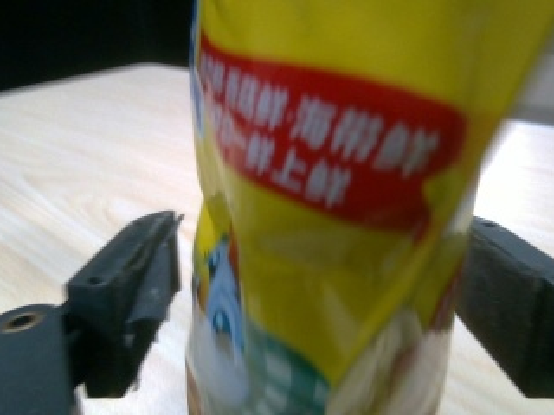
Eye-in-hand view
Prompt: What is the distance between the camera and the spot at pixel [57, 106]? Tell me briefly.
Response: Somewhere near 44.6cm.

Prompt: What is the distance between the camera and the spot at pixel [23, 234]? Tell me briefly.
Response: Somewhere near 22.6cm.

Prompt: What is the distance between the camera and the spot at pixel [172, 398]? Tell me briefly.
Response: Somewhere near 13.9cm.

Prompt: What is the distance between the camera and the spot at pixel [75, 248]? Tell me briefly.
Response: Somewhere near 21.6cm.

Prompt: What is the distance between the camera and the spot at pixel [59, 90]? Tell me briefly.
Response: Somewhere near 50.6cm.

Prompt: What is the distance between the camera and the spot at pixel [127, 142]? Tell me briefly.
Response: Somewhere near 35.5cm.

Prompt: What is the distance between the camera and the spot at pixel [167, 350]? Tell me briefly.
Response: Looks like 15.8cm.

